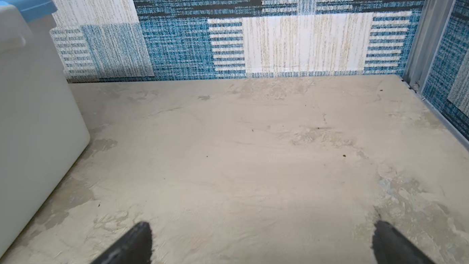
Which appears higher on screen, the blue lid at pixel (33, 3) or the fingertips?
The blue lid at pixel (33, 3).

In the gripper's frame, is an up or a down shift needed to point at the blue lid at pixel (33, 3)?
Up.

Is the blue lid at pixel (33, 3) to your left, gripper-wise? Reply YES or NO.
YES.

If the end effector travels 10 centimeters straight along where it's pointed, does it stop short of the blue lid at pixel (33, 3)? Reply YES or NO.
YES.

